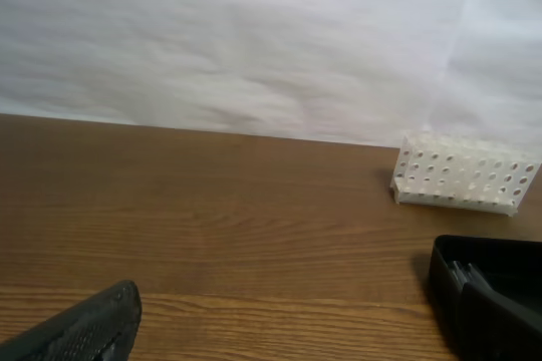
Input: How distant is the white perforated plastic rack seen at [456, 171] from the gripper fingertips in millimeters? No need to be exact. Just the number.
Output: 439
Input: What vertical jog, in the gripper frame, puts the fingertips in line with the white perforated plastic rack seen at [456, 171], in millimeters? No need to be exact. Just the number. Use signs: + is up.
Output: -120
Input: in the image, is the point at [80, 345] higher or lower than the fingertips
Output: lower
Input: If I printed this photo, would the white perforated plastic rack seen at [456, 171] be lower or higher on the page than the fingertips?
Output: higher
